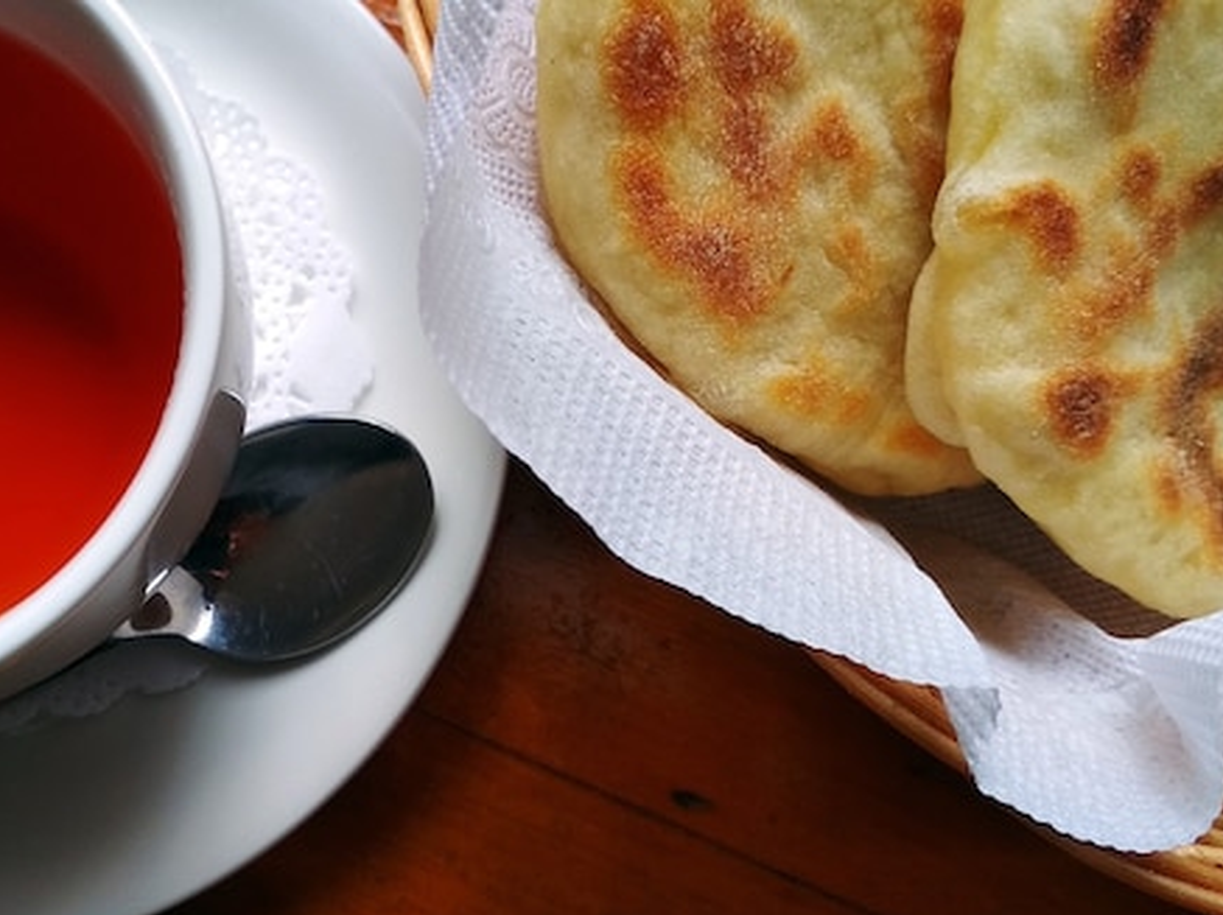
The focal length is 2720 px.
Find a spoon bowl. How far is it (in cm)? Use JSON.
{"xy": [298, 544], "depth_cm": 35.4}
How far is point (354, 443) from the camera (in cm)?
34.9
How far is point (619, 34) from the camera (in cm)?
33.1
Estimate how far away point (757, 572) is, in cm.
32.7
